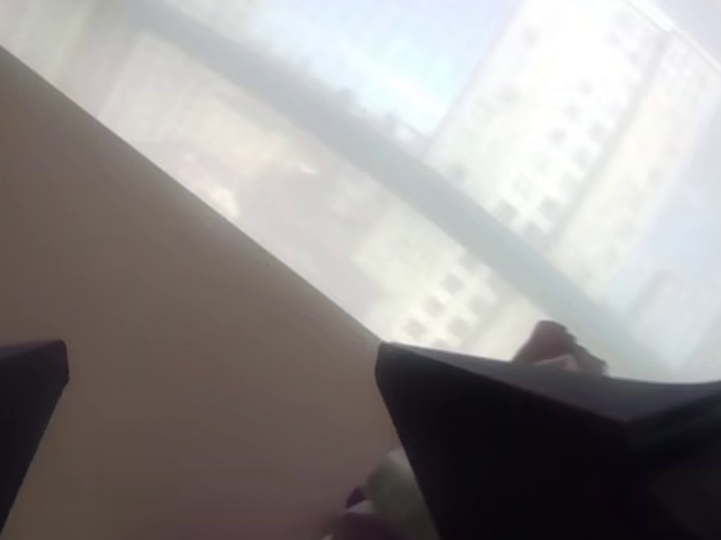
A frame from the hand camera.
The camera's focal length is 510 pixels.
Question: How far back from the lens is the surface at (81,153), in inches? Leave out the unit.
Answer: 18.8

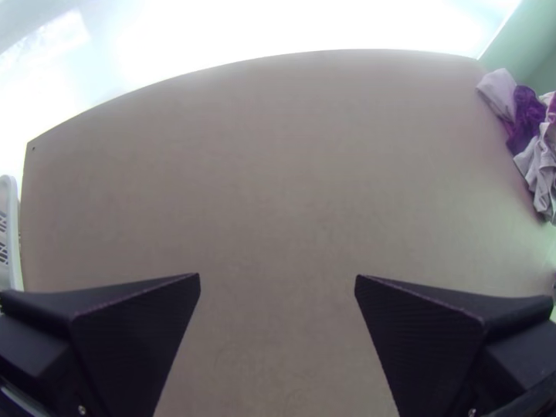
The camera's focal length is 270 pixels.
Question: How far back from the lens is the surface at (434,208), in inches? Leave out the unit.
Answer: 13.6

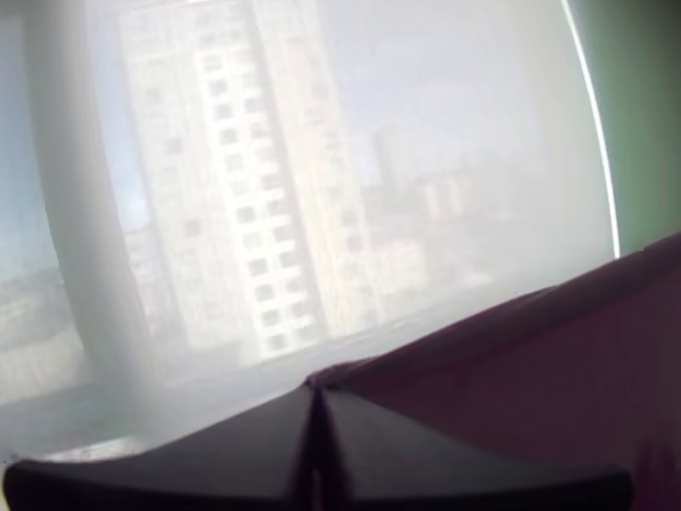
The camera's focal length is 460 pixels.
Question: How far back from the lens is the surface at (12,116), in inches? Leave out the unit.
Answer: 27.9

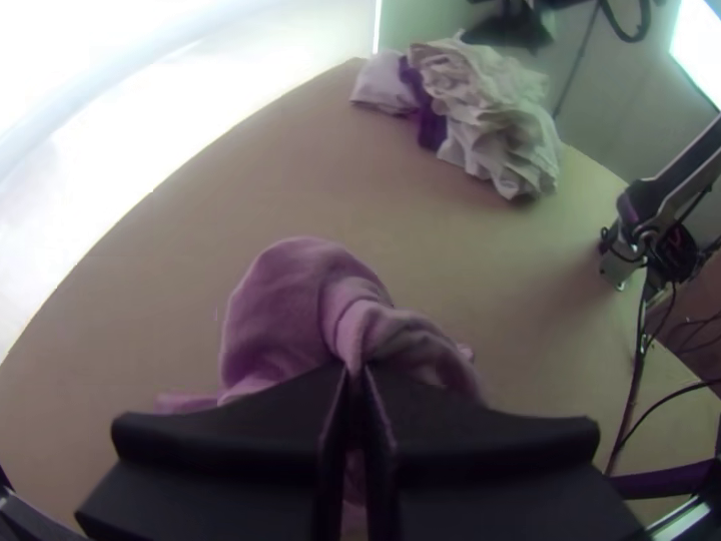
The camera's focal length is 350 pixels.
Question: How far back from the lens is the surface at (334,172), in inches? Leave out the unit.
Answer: 19.9

